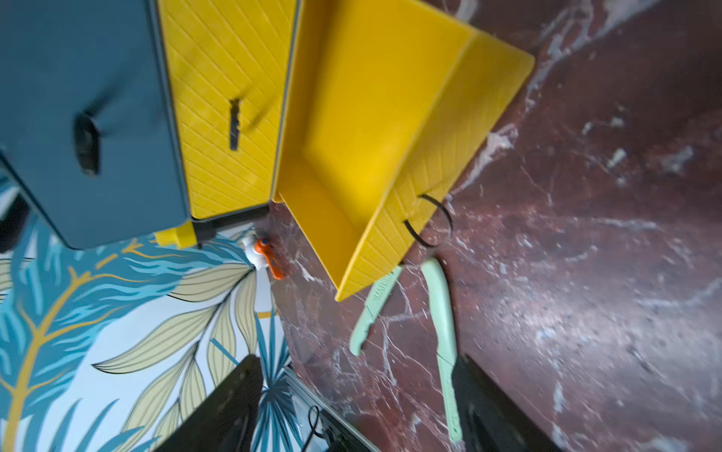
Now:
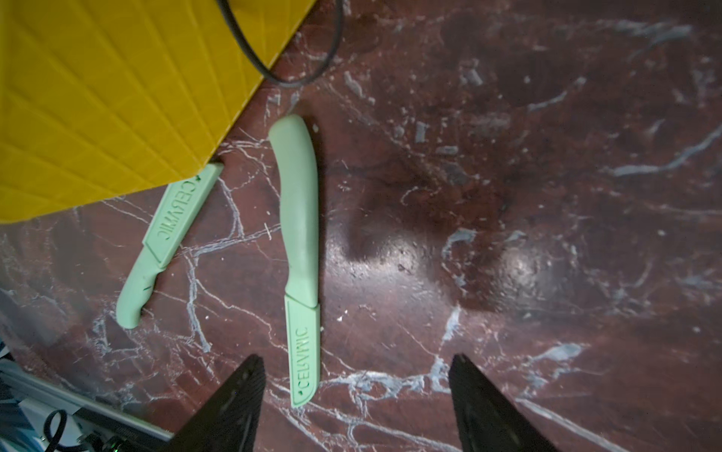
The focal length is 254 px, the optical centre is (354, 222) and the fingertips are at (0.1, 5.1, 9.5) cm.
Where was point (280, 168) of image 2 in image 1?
[427, 283]
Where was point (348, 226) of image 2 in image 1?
[470, 315]
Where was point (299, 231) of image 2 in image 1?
[442, 318]
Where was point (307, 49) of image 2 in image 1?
[436, 227]
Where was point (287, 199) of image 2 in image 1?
[433, 300]
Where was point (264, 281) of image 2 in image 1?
[425, 343]
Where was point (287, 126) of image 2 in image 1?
[429, 264]
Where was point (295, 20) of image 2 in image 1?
[428, 215]
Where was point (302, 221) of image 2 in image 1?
[443, 313]
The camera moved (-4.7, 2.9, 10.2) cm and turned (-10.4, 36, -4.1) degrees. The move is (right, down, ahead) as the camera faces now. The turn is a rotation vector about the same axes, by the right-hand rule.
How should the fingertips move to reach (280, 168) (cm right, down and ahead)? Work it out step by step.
Match in image 1: (427, 283)
Lens distortion: small, but non-square pixels can throw off triangulation
Depth by eye: about 11.1 cm
Right of the camera: about -3.3 cm
Down from the camera: about -2.2 cm
From the fingertips = (right, down, depth) - fingertips = (-3.3, -2.2, 11.1) - (0.1, 5.1, 9.5) = (-3.4, -7.3, 1.6) cm
Between the fingers? no
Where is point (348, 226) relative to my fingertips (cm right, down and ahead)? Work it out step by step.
Match in image 1: (470, 315)
Lens distortion: small
Without the rotation = (470, 315) rotated by (10.4, -36, 4.1) degrees = (296, 262)
Parallax in x = 296 - 348 = -52 px
Pixels from centre = 296 - 354 = -58 px
Depth = (focal length * move right - pixels from centre * move ahead) / parallax = (254 * (-4.7) - (-58) * 10.2) / (-52) = (-1193.8 - (-591.6)) / (-52) = -602.2 / (-52) = 11.6 cm
Right of the camera = (x - centre x) * depth / focal length = (348 - 354) * 11.6 / 254 = -0.3 cm
Down from the camera = (y - centre y) * depth / focal length = (226 - 222) * 11.6 / 254 = 0.2 cm
From the fingertips = (right, down, depth) - fingertips = (-0.3, 0.2, 11.6) - (0.1, 5.1, 9.5) = (-0.4, -4.9, 2.1) cm
Between the fingers? no
